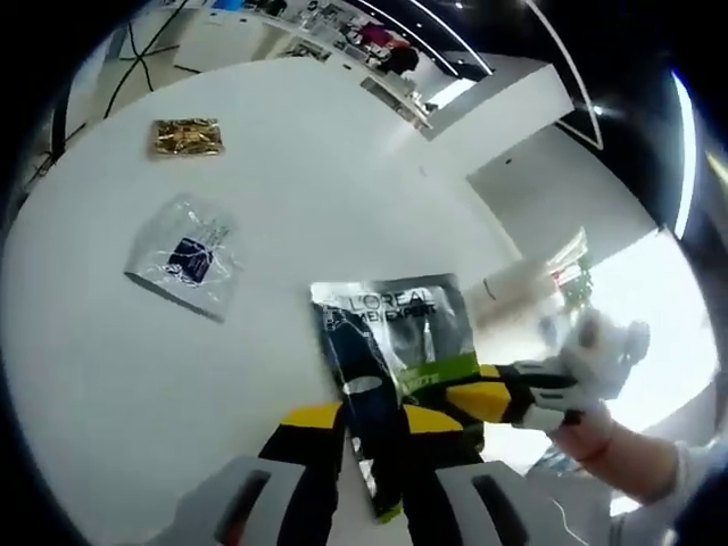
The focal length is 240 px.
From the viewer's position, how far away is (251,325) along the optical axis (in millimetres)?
111

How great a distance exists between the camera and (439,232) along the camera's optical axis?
13.87 inches

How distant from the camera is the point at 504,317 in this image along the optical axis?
0.279 metres

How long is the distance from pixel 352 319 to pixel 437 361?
0.216ft

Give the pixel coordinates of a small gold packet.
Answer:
(188, 138)

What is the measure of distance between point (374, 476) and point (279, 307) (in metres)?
0.110

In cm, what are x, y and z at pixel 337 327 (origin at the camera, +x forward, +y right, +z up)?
(14.0, -2.2, -1.8)

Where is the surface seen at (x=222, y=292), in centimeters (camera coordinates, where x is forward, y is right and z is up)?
(10.6, -7.8, 0.2)

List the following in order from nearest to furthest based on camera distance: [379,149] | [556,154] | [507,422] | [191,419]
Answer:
1. [191,419]
2. [507,422]
3. [379,149]
4. [556,154]

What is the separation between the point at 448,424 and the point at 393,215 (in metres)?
0.234

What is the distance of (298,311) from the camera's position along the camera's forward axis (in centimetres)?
13.4

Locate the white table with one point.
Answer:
(102, 375)

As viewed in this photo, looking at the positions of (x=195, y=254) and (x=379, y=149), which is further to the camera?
(x=379, y=149)

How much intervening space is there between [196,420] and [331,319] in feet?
0.311

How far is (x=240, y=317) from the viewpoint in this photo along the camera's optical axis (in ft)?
0.354

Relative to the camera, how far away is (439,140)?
7.086ft

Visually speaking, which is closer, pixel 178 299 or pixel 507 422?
pixel 178 299

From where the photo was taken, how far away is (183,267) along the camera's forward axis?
0.093 meters

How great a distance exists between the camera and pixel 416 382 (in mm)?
150
